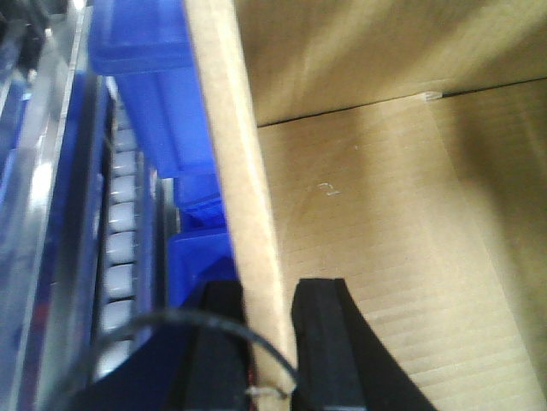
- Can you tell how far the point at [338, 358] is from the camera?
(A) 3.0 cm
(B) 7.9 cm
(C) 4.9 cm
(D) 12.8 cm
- B
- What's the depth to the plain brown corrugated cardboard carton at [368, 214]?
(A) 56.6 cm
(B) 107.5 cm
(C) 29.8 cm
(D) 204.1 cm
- C
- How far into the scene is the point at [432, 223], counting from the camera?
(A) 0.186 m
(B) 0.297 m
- B
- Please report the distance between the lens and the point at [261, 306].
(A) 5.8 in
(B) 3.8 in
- B
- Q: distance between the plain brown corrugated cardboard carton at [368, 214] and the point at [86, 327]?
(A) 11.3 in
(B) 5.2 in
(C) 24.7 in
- A
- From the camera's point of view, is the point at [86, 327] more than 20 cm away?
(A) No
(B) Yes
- B
